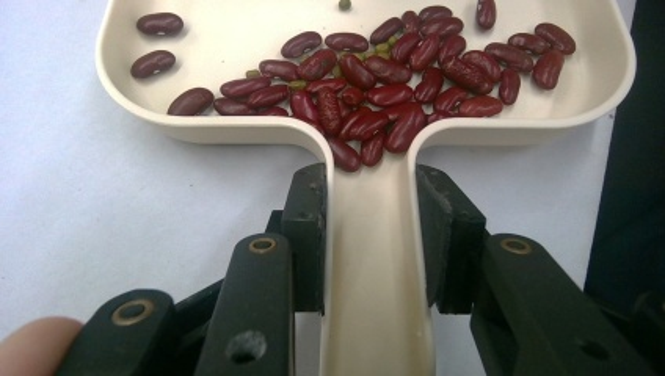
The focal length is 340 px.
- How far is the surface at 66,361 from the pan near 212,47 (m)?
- 0.112 m.
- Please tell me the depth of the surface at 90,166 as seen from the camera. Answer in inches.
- 4.7 in.
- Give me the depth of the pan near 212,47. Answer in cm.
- 12.6 cm.
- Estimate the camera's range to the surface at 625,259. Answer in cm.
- 11.0 cm.
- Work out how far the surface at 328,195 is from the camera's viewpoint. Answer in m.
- 0.088 m.
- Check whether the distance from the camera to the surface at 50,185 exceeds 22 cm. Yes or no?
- No.
